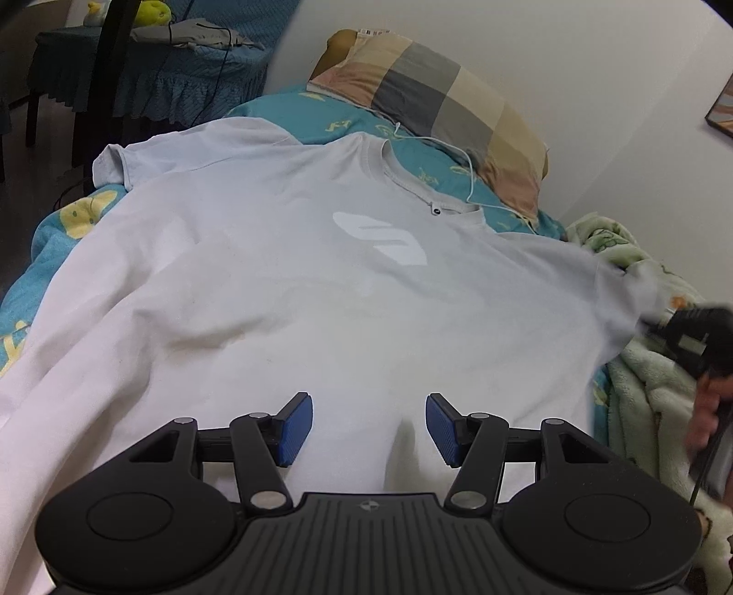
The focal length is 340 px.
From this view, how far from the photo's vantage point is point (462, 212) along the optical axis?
47.7 cm

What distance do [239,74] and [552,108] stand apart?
3.467 feet

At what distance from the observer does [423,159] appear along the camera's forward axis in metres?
0.639

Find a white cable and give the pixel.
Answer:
[471,177]

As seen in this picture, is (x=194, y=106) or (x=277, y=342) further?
(x=194, y=106)

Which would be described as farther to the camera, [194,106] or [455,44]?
[455,44]

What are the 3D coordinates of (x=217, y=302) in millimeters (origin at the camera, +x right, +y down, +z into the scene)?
(-88, -10, 181)

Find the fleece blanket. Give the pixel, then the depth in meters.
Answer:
(642, 403), 0.357 meters

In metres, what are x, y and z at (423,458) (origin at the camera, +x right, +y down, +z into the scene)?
(0.031, 0.082, 0.189)

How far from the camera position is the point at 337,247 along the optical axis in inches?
10.95

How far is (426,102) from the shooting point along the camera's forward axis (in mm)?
770

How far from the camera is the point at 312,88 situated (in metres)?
0.667

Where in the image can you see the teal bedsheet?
(41,247)

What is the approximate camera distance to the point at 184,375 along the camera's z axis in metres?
0.153

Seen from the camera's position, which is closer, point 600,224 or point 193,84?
point 193,84

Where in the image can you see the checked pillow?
(440, 92)

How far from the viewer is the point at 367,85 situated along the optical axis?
2.389 ft

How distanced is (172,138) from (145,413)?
283 millimetres

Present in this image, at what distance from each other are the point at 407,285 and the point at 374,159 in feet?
0.728

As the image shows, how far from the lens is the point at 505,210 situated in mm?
724

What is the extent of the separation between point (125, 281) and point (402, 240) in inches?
9.83
